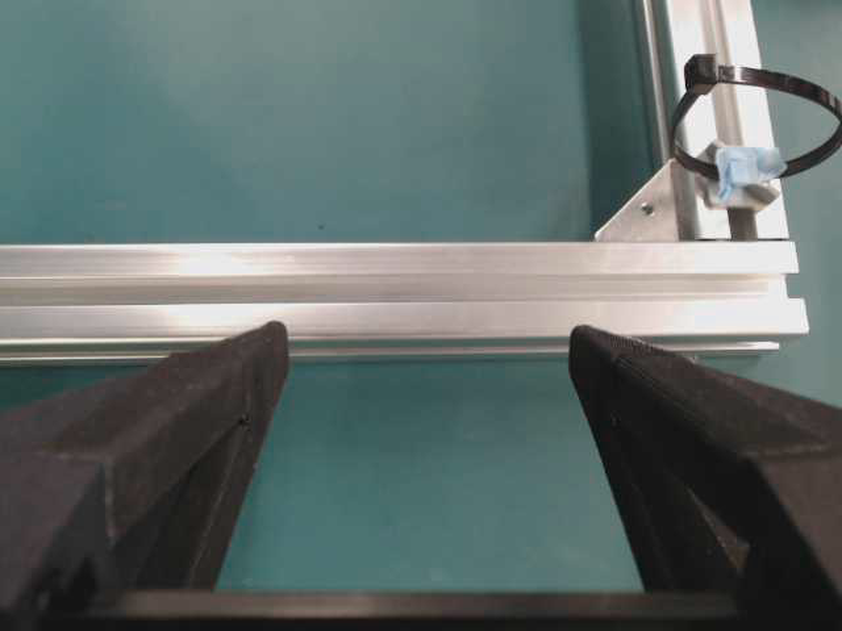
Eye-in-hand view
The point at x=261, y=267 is 3 cm above the table.
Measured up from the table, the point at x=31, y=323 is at 3 cm.
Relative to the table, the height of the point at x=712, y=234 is 3 cm.
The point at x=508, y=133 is 0 cm above the table.
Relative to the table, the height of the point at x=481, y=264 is 3 cm.
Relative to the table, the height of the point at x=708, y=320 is 3 cm.
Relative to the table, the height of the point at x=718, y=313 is 3 cm.
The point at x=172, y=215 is 0 cm above the table.
